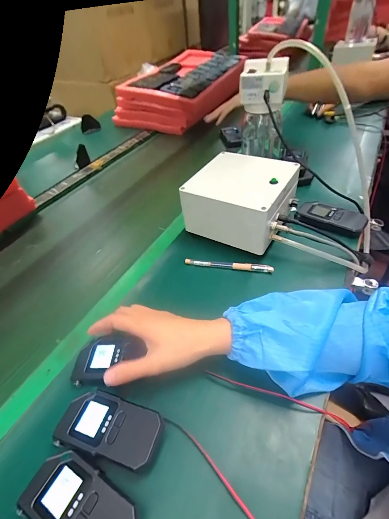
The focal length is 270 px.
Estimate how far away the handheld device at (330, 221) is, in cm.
50.7
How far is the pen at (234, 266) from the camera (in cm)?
45.9
